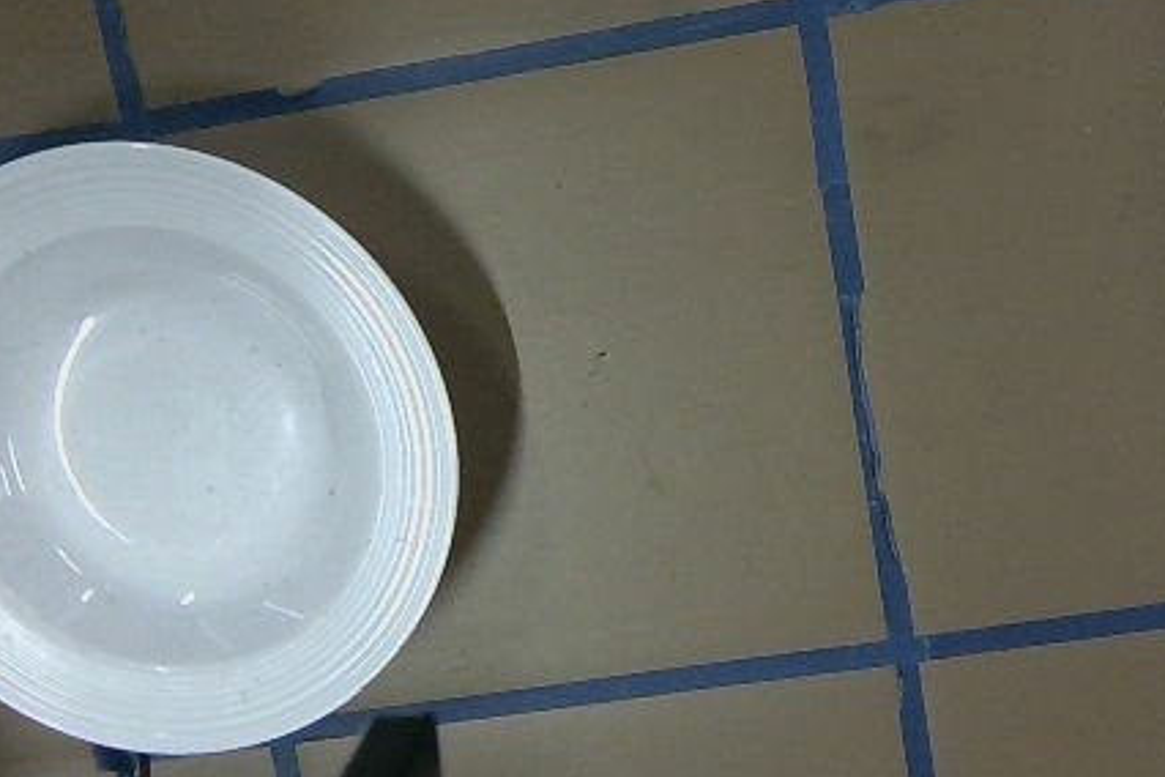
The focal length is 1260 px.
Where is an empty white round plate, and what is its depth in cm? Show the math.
Position in the image: (149, 444)
Endpoints: (151, 146), (151, 753)
Apparent span = 753 - 146 = 607 px
Actual span ≈ 22.4 cm
Depth = focal length × actual span / apparent span = 1260 × 22.4 / 607 = 46.5 cm
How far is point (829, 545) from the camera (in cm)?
47.0
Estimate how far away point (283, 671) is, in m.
0.462
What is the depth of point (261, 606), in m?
0.471
